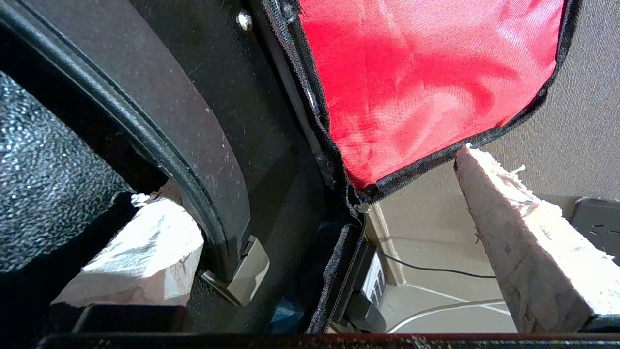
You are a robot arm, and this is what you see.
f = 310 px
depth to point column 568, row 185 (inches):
13.4
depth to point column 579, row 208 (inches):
14.0
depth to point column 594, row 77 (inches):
9.9
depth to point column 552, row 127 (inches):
11.8
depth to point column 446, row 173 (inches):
16.6
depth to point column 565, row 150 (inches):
12.2
